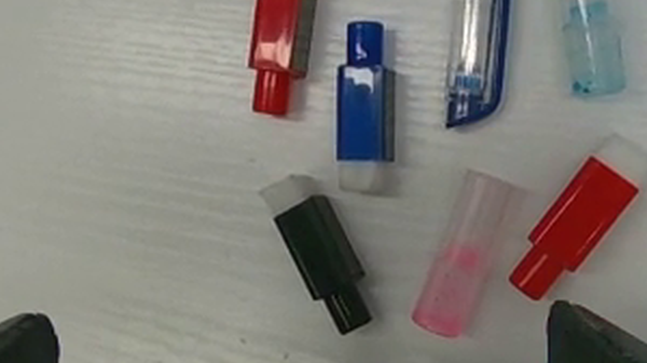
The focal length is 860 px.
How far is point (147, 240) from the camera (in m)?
0.228
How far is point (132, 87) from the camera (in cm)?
22.7
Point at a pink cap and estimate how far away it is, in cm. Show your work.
Position in the image: (449, 294)
Endpoints: (436, 331), (494, 178)
Apparent span = sqrt((494 - 436)**2 + (331 - 178)**2) = 164 px
True span ~ 3.8 cm
Distance from the camera = focal length * true span / apparent span = 860 * 3.8 / 164 = 19.9 cm
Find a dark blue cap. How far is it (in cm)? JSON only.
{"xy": [363, 35], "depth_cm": 19.9}
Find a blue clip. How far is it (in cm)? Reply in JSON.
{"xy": [469, 106], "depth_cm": 19.5}
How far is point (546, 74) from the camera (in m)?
0.195
